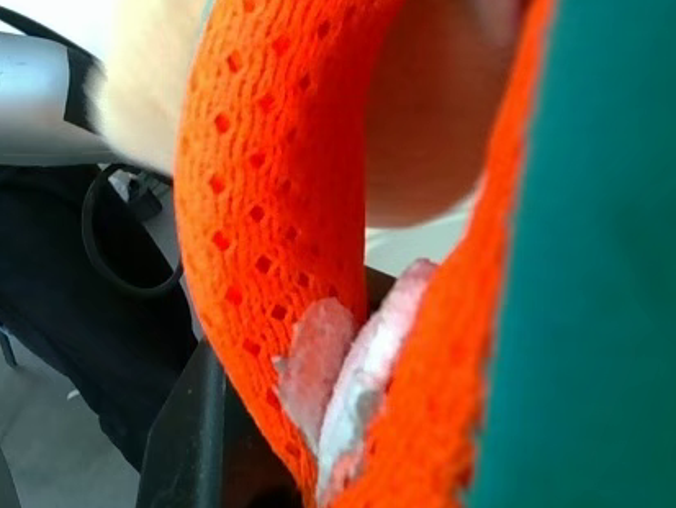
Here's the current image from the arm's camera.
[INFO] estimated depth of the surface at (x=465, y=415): 1.9 in.
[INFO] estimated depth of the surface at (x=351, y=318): 2.4 in.
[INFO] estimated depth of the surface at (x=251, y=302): 2.4 in.
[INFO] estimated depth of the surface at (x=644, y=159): 1.8 in.
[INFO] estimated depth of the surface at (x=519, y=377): 1.9 in.
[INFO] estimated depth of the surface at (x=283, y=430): 2.4 in.
